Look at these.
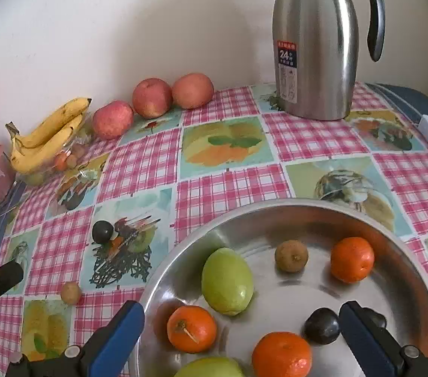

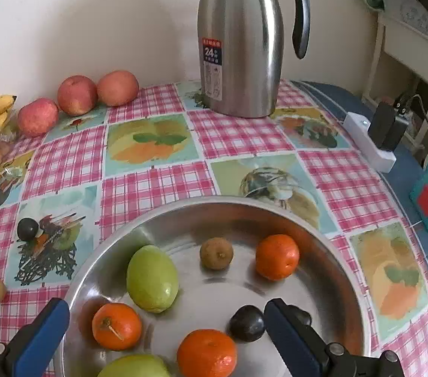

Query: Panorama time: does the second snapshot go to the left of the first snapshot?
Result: no
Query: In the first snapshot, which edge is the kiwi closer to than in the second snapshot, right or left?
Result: right
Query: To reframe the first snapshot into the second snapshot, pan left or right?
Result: right
